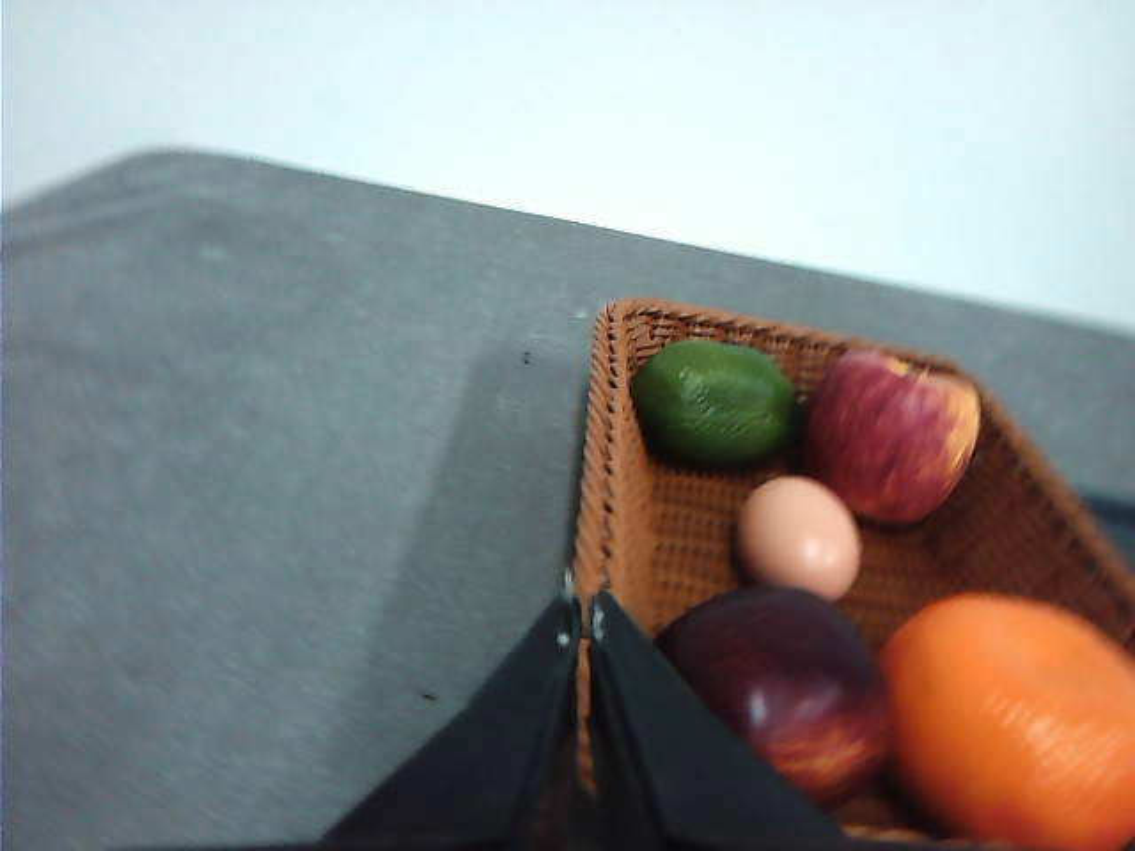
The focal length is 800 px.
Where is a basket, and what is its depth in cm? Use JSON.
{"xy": [1011, 532], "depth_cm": 33.3}
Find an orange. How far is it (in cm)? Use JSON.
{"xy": [1011, 690], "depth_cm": 21.7}
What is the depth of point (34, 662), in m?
0.243
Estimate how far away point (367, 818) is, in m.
0.072
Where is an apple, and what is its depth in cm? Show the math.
Pixel: (892, 426)
Edge pixels: (863, 517), (911, 368)
Apparent span = √((911 - 863)² + (517 - 368)²) = 157 px
True span ≈ 6.8 cm
Depth = focal length × true span / apparent span = 800 × 6.8 / 157 = 34.6 cm
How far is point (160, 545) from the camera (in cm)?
29.4
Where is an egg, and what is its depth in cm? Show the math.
Pixel: (798, 532)
Edge pixels: (741, 517), (860, 550)
Apparent span = √((860 - 741)² + (550 - 517)²) = 123 px
True span ≈ 4.5 cm
Depth = focal length × true span / apparent span = 800 × 4.5 / 123 = 29.3 cm
